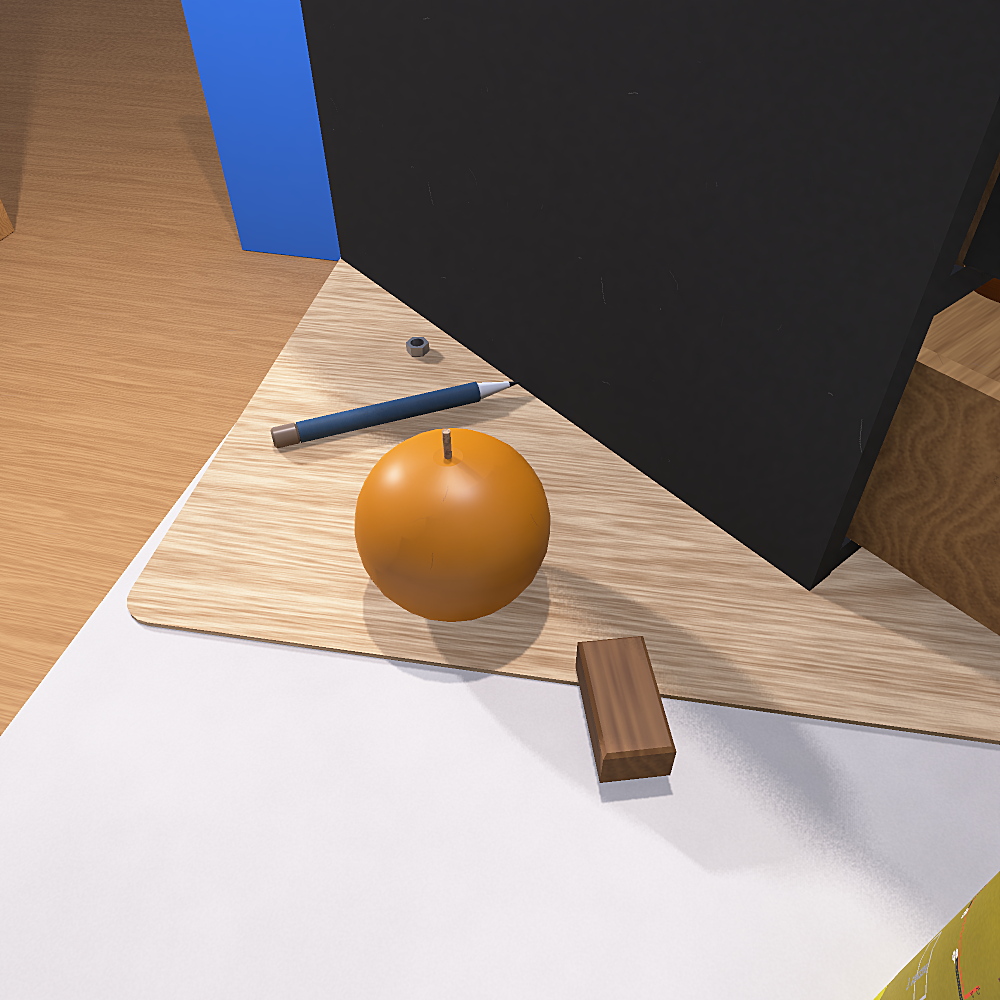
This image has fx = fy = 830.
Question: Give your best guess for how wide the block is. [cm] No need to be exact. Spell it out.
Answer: Two centimetres

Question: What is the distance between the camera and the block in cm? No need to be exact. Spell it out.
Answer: Twenty-four centimetres

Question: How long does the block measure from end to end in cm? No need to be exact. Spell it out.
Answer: Four centimetres

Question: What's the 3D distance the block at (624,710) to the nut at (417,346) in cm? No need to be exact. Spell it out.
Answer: Twenty-two centimetres

